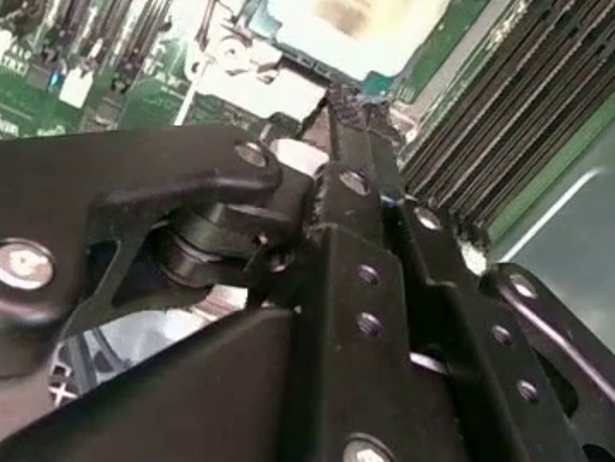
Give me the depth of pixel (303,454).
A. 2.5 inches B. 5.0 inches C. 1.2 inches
A
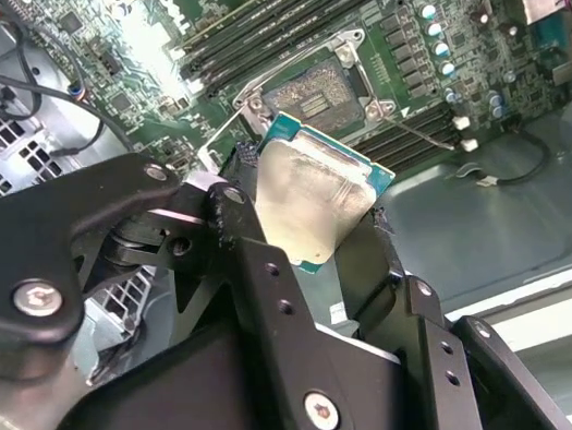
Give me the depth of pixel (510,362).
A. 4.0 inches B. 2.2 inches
A
